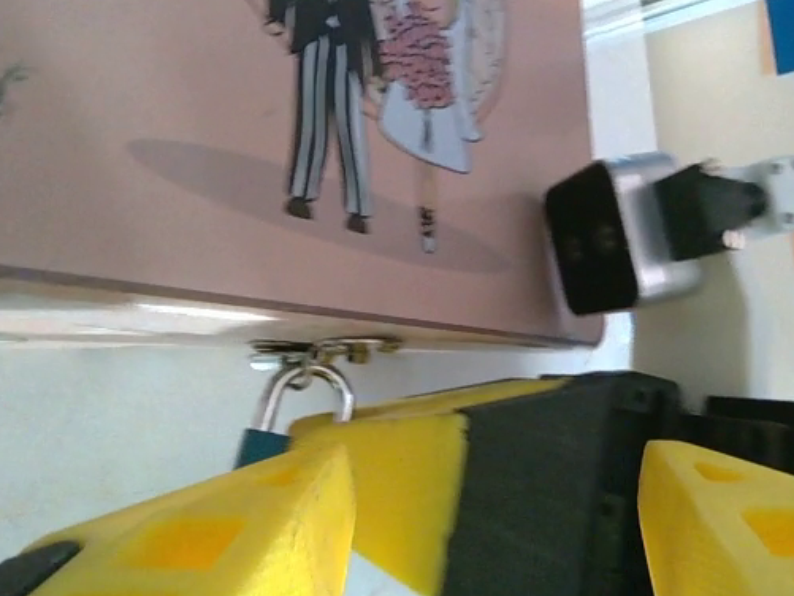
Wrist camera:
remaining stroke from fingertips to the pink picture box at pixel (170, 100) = 0.020m.
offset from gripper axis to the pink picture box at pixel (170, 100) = 0.047m left, then 0.051m up.
